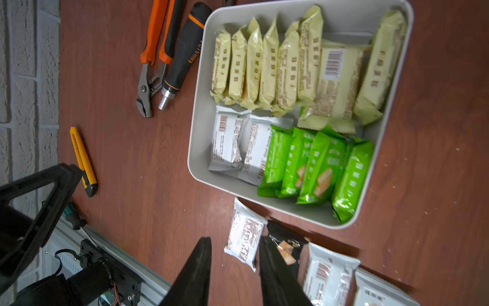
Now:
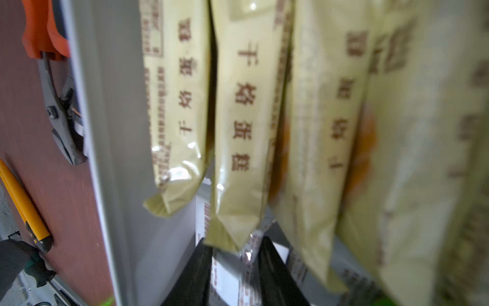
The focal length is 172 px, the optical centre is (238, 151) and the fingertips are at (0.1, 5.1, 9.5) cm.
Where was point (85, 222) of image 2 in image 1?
[136, 162]
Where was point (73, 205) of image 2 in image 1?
[130, 151]
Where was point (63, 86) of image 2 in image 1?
[152, 77]
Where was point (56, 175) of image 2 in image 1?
[122, 132]
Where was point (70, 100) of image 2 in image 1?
[154, 83]
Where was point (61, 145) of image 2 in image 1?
[141, 106]
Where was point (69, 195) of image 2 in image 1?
[129, 144]
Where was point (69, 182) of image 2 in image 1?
[132, 135]
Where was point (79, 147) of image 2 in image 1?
[152, 108]
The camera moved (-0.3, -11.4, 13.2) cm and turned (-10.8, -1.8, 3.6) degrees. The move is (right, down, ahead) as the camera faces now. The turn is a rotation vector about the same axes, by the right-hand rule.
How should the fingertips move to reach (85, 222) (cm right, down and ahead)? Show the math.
Match in image 1: (136, 162)
Lens distortion: small
Without the rotation = (136, 162) rotated by (10.8, 1.8, -3.6) degrees = (143, 136)
Parallax in y = 136 - 222 = -86 px
Pixels from centre = 136 - 151 = -15 px
Depth = (focal length × move down - pixels from centre × move ahead) / parallax = (172 × (-11.4) - (-15) × 13.2) / (-86) = (-1960.8 - (-198)) / (-86) = -1762.8 / (-86) = 20.5 cm
Right of the camera ≈ -18.3 cm
Down from the camera ≈ 8.0 cm
Offset = (right, down, depth) - fingertips = (-18.3, 8.0, 20.5) - (0.1, 5.1, 9.5) = (-18.4, 2.9, 11.0) cm
Would the fingertips close on that exact spot? no
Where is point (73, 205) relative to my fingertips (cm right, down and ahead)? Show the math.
Match in image 1: (130, 151)
Lens distortion: small
Without the rotation = (130, 151) rotated by (10.8, 1.8, -3.6) degrees = (135, 125)
Parallax in y = 125 - 205 = -80 px
Pixels from centre = 125 - 151 = -26 px
Depth = (focal length × move down - pixels from centre × move ahead) / parallax = (172 × (-11.4) - (-26) × 13.2) / (-80) = (-1960.8 - (-343.2)) / (-80) = -1617.6 / (-80) = 20.2 cm
Right of the camera ≈ -19.4 cm
Down from the camera ≈ 6.0 cm
Offset = (right, down, depth) - fingertips = (-19.4, 6.0, 20.2) - (0.1, 5.1, 9.5) = (-19.5, 0.9, 10.7) cm
Would the fingertips close on that exact spot? no
